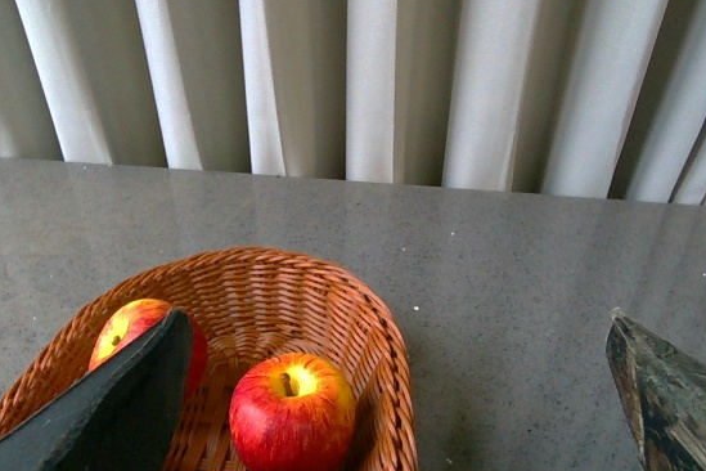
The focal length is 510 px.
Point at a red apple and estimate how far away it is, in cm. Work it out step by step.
Pixel: (292, 409)
Edges: (229, 419), (354, 419)
Size in pixels = 354 - 229 = 125 px
Real size ~ 7.0 cm
Distance from the camera = focal length * real size / size in pixels = 510 * 7.0 / 125 = 28.6 cm
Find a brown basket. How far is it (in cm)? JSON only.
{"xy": [261, 303], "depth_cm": 43.0}
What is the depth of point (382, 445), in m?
0.281
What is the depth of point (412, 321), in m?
0.465
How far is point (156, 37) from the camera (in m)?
0.601
